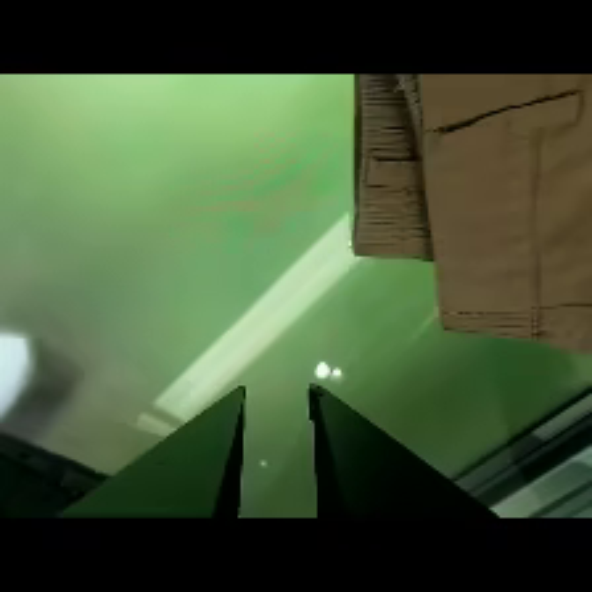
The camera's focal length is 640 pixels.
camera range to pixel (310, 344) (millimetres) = 310
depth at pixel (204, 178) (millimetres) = 259
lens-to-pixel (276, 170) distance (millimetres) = 256
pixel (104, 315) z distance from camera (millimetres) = 303
